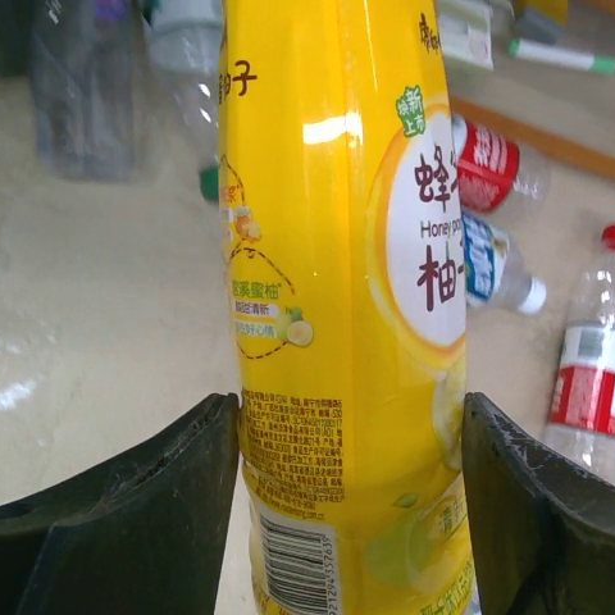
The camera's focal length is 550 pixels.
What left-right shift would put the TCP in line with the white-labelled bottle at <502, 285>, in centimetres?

It's 9.9 cm to the right.

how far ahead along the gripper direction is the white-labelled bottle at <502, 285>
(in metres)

Around 0.211 m forward.

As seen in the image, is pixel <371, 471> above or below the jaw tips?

In the image, pixel <371, 471> is below the jaw tips.

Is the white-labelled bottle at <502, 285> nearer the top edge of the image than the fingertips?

Yes.

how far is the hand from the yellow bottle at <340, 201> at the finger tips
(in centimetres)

Around 5.8 cm, I'd say.

